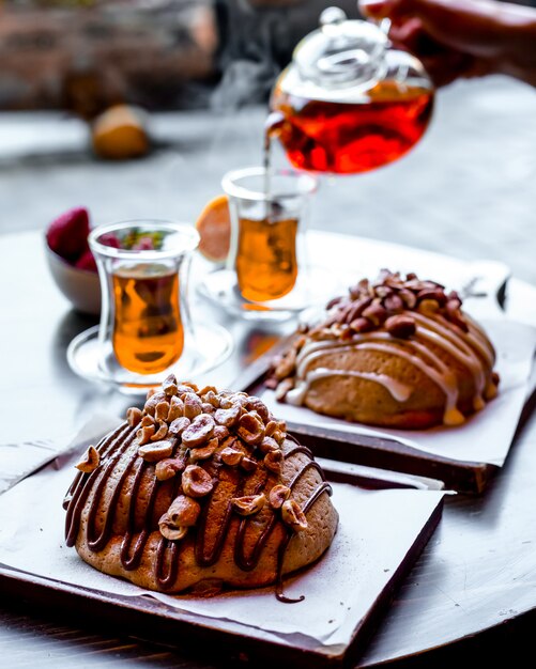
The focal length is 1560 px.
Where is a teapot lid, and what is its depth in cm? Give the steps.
Location: (340, 51)
Edge pixels: (294, 62), (387, 41)
Apparent size = sqrt((387 - 294)**2 + (62 - 41)**2) = 95 px
Physical size ~ 6.1 cm
Depth = focal length * physical size / apparent size = 1560 * 6.1 / 95 = 100.2 cm
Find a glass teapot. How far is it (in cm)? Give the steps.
Location: (348, 99)
Edge pixels: (269, 142), (412, 57)
Apparent size = sqrt((412 - 269)**2 + (142 - 57)**2) = 166 px
Physical size ~ 10.8 cm
Depth = focal length * physical size / apparent size = 1560 * 10.8 / 166 = 101.5 cm
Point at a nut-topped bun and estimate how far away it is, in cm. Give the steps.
Location: (199, 495)
Edge pixels: (66, 495), (330, 499)
Apparent size = sqrt((330 - 66)**2 + (499 - 495)**2) = 264 px
Physical size ~ 12.9 cm
Depth = focal length * physical size / apparent size = 1560 * 12.9 / 264 = 76.2 cm
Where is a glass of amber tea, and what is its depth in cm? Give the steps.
Location: (142, 295)
Edge pixels: (140, 376), (144, 220)
Apparent size = sqrt((144 - 140)**2 + (376 - 220)**2) = 156 px
Physical size ~ 9.6 cm
Depth = focal length * physical size / apparent size = 1560 * 9.6 / 156 = 96.0 cm
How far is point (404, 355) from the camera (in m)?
0.91
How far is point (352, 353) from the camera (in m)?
0.93
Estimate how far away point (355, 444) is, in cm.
87.7
